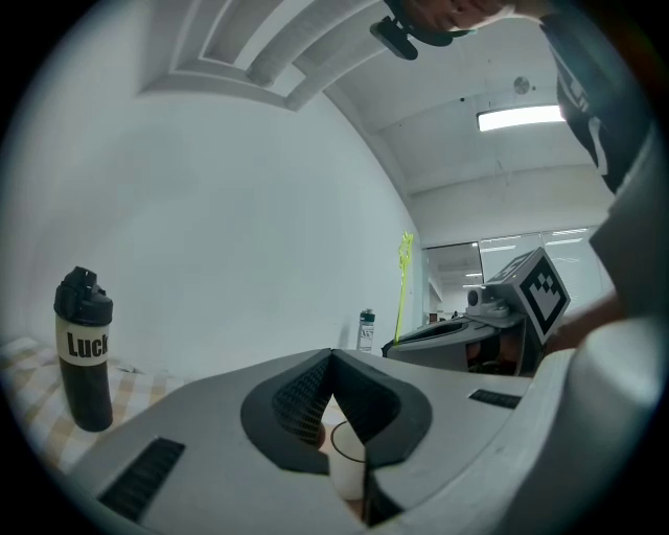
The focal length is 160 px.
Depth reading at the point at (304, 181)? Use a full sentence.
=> The point at (304, 181) has a depth from the camera of 61.3 cm.
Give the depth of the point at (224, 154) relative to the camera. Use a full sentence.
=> The distance between the lens and the point at (224, 154) is 36.5 cm.
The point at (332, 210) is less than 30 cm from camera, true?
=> no
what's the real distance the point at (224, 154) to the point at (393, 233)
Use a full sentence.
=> The real-world distance between the point at (224, 154) and the point at (393, 233) is approximately 135.1 cm.
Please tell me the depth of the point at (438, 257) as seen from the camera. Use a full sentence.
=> In camera coordinates, the point at (438, 257) has a depth of 273.0 cm.
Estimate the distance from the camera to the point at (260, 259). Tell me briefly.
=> The scene depth at the point at (260, 259) is 45.0 cm.
